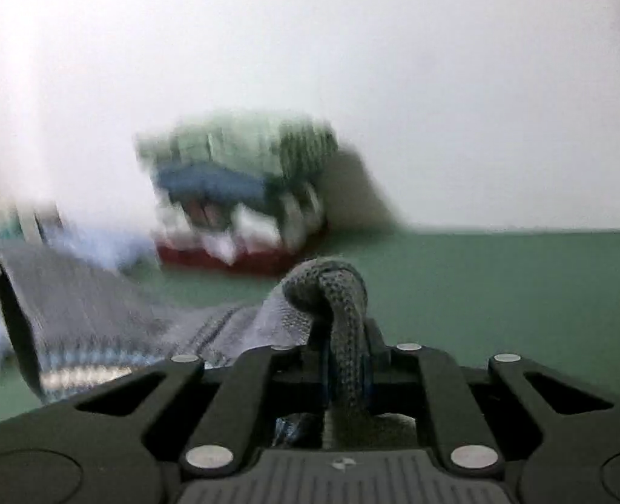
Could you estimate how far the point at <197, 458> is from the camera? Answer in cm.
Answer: 5.8 cm
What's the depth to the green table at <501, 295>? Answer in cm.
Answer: 54.3 cm
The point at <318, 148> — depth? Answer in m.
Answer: 0.632 m
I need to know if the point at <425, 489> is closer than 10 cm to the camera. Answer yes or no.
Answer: yes
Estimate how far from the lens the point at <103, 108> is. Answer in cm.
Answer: 90.0 cm
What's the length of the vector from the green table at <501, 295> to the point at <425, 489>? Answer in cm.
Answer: 54.3 cm
